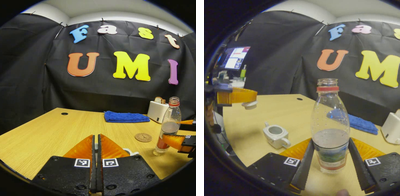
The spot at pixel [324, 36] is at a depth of 37 inches.
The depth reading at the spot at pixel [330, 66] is 31 inches.
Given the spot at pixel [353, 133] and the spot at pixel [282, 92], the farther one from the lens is the spot at pixel [282, 92].
